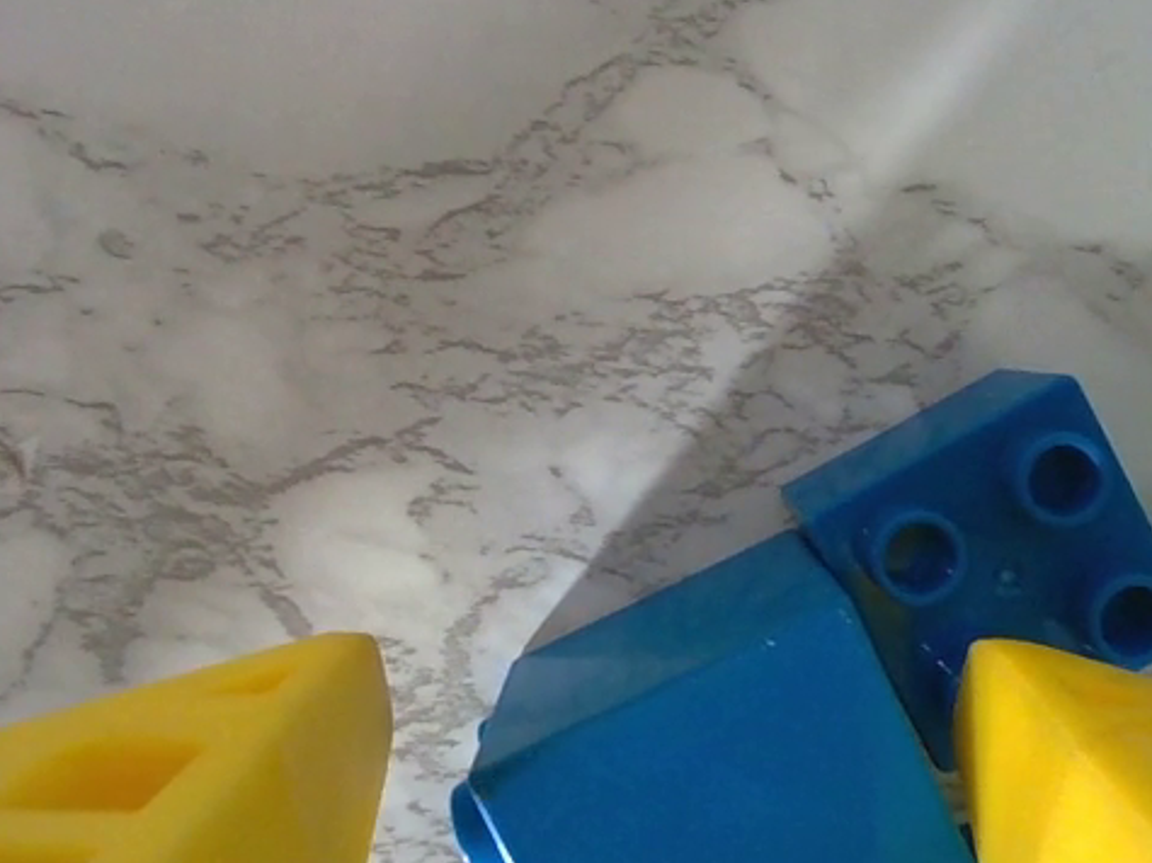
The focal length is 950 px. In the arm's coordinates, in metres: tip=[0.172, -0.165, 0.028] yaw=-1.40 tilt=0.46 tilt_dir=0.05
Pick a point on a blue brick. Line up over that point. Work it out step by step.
Blue brick: pixel (704, 793)
Spot straight below the gripper: (673, 684)
Gap right in the picture ≈ 0.003 m
Gap up in the picture ≈ -0.007 m
Picture right, in the arm's axes = (cos(yaw), sin(yaw)) = (cos(-1.40), sin(-1.40)) = (0.170, -0.985)
Picture up, in the arm's axes = (-sin(yaw), cos(yaw)) = (0.985, 0.170)
Move = gap right × picture right + gap up × picture up = 0.003 × (0.170, -0.985) + (-0.007) × (0.985, 0.170) = (-0.006, -0.004) m
Target = tip + move = (0.172, -0.165) + (-0.006, -0.004) = (0.166, -0.169) m
Distance to move = √((-0.006)² + (-0.004)²) = 0.007 m
Lined up before the move (within 0.02 m)? 0.007 < 0.02, so yes
